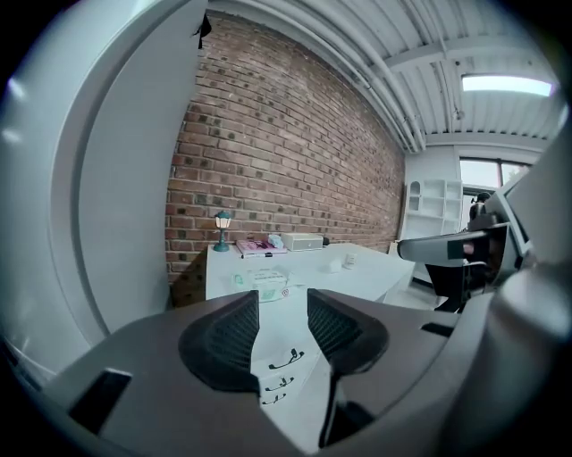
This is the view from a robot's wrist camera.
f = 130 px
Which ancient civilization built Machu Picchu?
Machu Picchu was built by the Inca civilization.
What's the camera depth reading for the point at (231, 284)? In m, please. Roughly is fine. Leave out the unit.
0.32
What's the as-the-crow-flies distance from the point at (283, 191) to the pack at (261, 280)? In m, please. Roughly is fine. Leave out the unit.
0.61
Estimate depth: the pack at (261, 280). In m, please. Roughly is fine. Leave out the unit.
0.33
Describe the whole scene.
A wide-angle view from a gripper with two dark jaws shows a room with a brick wall and a white corrugated ceiling. A white counter with drawers holds a small lit lamp, a pinkish item and a few other objects. White shelves and a window are in the background on the right, and a large smooth pale panel is on the left.
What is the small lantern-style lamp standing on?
The white counter
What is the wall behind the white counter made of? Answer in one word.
Brick
